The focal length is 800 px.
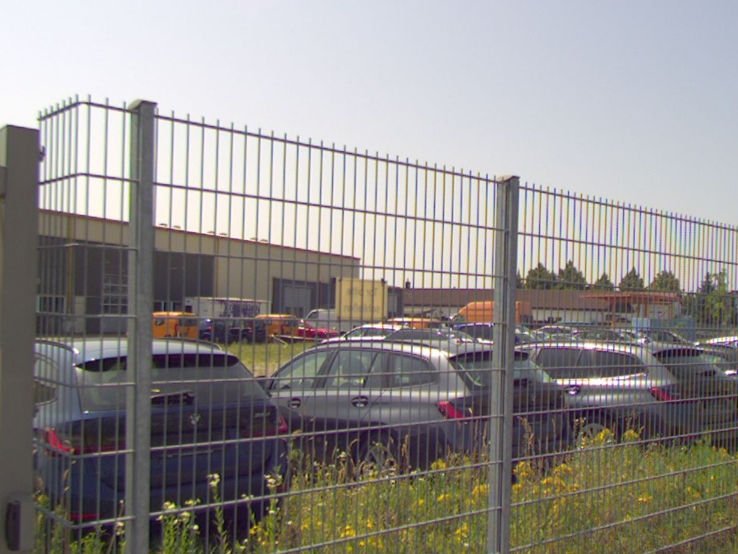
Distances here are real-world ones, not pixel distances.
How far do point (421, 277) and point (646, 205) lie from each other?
5.39ft

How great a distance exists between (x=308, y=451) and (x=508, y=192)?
15.5 feet

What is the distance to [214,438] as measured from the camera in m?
5.09

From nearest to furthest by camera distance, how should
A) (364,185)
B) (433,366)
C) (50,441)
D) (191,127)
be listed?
(191,127) → (364,185) → (433,366) → (50,441)

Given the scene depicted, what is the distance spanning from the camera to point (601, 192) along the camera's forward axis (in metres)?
3.91

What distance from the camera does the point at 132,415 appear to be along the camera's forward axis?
480 centimetres

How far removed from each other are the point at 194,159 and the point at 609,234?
234 cm

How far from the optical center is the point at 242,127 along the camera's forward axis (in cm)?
273

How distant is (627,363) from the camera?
4.02 meters

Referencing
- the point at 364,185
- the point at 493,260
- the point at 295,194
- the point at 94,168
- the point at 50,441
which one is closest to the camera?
the point at 94,168

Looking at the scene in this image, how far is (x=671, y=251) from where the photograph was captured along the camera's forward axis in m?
4.34

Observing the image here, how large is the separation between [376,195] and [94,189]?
1.04m

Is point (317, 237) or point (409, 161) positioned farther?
point (409, 161)

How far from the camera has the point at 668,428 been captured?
7.94 metres

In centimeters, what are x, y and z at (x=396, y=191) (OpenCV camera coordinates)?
(11, -32, 312)

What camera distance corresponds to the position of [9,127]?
8.40ft

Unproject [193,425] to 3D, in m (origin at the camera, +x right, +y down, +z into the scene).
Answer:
(-1.07, 0.88, 4.94)

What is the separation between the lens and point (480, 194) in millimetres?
3590

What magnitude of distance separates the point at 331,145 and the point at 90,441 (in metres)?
2.68

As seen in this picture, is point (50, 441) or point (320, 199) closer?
point (320, 199)

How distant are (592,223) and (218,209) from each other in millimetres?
2068

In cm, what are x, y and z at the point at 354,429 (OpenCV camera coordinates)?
(-13, 131, 713)

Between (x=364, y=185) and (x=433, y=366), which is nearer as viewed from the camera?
(x=364, y=185)
